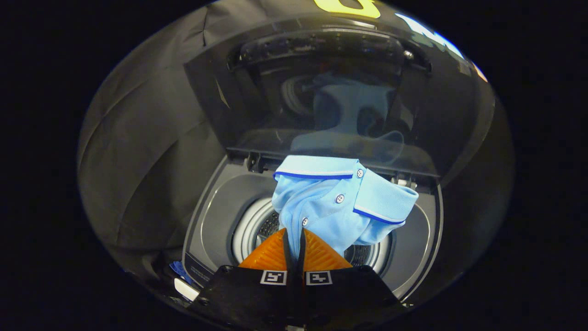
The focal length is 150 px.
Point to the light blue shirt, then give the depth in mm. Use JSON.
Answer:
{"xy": [340, 202], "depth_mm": 136}

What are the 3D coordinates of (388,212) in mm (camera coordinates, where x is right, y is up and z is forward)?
(89, -46, 124)

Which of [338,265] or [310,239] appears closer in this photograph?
[338,265]

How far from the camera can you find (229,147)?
0.740 feet

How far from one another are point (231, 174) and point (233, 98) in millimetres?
144

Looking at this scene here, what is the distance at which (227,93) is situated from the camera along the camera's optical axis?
140 mm

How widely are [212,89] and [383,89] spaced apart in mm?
189

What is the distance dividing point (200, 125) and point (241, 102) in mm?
486

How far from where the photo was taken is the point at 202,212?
195 mm

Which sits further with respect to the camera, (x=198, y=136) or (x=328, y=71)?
(x=198, y=136)

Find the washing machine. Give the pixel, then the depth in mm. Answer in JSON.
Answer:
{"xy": [216, 216], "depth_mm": 213}

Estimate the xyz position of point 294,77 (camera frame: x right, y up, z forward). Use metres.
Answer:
(-0.003, 0.101, 0.116)

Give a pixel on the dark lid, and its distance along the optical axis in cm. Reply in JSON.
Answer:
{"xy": [321, 92], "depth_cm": 12.4}

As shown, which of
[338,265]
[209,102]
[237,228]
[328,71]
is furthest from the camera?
[237,228]

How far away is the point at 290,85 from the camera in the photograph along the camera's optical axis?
12.5 centimetres

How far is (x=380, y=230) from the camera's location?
13.3cm

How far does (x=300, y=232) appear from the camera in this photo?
12.9 cm

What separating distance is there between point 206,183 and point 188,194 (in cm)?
11.4

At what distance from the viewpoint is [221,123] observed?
18.6 cm

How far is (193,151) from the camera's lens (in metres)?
0.51

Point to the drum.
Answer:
[255,225]
